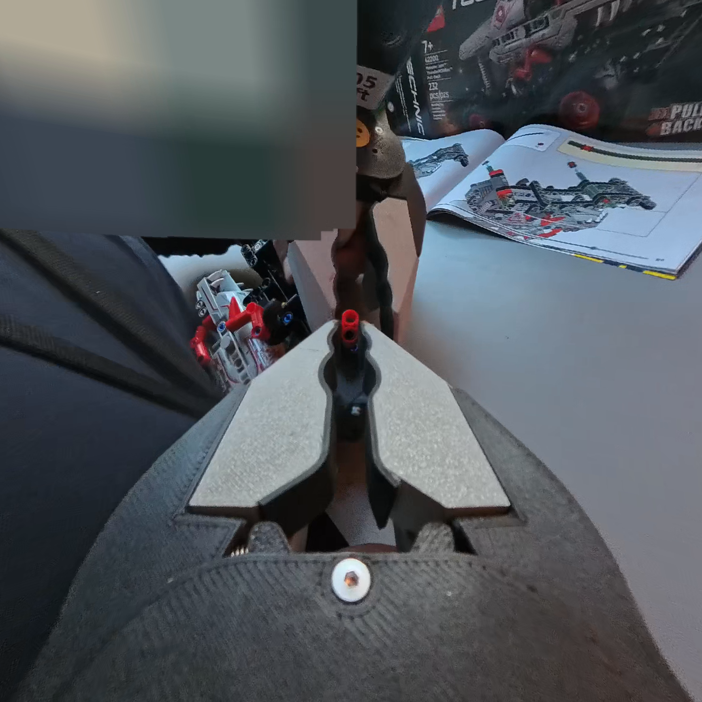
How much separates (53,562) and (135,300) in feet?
0.385

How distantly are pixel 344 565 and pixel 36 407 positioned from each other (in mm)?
121

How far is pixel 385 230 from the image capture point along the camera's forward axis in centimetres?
19.3

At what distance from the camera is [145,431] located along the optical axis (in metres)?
0.143

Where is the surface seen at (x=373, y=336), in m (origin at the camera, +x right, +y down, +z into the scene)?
(0.008, -0.005, 0.120)

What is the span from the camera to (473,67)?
1.044ft

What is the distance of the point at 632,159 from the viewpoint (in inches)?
10.16

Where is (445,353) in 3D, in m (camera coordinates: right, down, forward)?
(0.063, 0.002, 0.215)

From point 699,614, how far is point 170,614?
0.168m

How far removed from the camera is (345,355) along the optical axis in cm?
13.4

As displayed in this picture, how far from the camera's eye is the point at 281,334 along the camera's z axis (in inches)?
7.30

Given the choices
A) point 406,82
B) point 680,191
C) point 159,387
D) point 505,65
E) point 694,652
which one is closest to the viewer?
point 694,652

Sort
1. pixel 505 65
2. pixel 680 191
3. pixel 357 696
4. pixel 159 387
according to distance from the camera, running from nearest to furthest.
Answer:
pixel 357 696
pixel 159 387
pixel 680 191
pixel 505 65

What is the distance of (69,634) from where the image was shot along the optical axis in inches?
1.83

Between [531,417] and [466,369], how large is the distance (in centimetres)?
4.5

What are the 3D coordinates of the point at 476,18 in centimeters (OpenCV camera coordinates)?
(11.0, -29.1, 29.1)

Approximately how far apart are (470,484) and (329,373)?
2.24 inches

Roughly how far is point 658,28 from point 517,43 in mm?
99

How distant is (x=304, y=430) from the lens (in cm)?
8.1

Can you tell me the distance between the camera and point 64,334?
0.129 m

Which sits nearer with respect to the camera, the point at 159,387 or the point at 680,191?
the point at 159,387

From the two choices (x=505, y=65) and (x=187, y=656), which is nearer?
(x=187, y=656)

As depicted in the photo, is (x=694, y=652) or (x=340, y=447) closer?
(x=694, y=652)
